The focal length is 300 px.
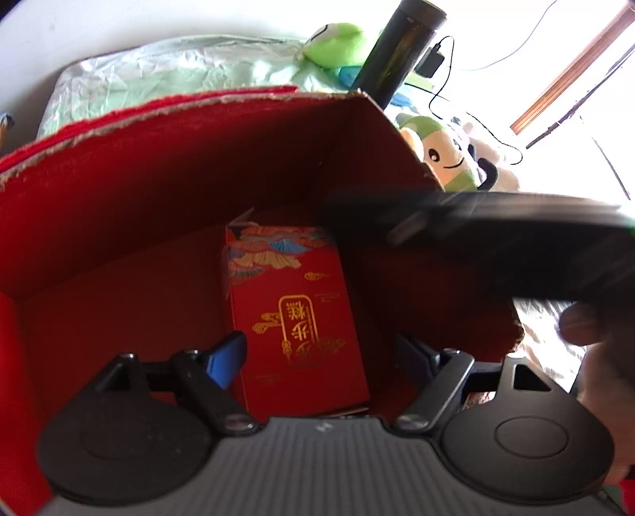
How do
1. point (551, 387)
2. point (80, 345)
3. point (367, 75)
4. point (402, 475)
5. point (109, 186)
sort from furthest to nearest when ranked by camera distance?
point (367, 75), point (80, 345), point (109, 186), point (551, 387), point (402, 475)

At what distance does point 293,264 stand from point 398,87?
0.301 metres

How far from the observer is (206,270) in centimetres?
21.8

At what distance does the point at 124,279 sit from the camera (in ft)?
0.612

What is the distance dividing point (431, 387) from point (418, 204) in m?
0.106

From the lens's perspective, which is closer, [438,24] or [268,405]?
[268,405]

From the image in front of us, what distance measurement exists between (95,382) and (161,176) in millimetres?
123

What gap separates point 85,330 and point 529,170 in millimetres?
1420

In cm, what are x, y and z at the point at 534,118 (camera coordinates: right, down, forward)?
(104.8, -73.6, 108.5)

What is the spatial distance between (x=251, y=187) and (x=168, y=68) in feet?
0.893

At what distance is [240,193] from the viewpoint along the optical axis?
21.5 cm

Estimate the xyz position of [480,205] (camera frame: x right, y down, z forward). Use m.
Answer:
(0.078, -0.030, 0.134)

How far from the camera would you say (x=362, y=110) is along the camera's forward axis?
0.595 feet

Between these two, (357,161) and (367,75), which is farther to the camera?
(367,75)

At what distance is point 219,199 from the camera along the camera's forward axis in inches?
8.09

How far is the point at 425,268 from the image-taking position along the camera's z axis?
0.606 feet

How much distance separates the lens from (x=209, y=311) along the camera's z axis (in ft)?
0.679

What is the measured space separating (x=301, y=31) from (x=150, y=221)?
0.495 m

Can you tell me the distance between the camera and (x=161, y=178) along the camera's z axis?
14.9cm

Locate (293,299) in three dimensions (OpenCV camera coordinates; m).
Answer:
(-0.022, 0.022, 0.189)

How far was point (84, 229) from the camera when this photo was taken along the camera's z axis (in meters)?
0.138

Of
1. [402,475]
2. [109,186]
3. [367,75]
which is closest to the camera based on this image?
[402,475]
